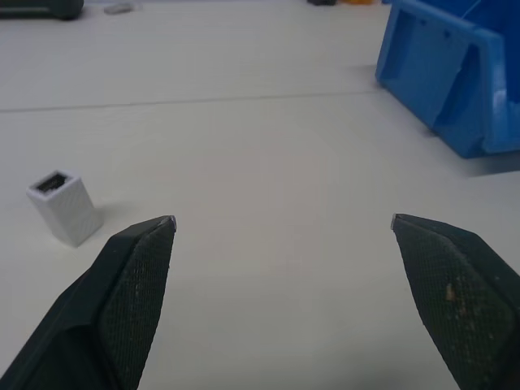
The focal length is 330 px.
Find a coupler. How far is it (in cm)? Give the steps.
Position in the image: (63, 206)
Edges: (47, 176), (88, 238)
Size in pixels = sqrt((88 - 47)**2 + (238 - 176)**2) = 74 px
Physical size ~ 4.2 cm
Distance = focal length * physical size / size in pixels = 330 * 4.2 / 74 = 18.7 cm
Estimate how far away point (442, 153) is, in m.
0.278
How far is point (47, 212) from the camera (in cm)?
17.4
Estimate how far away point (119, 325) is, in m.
0.064
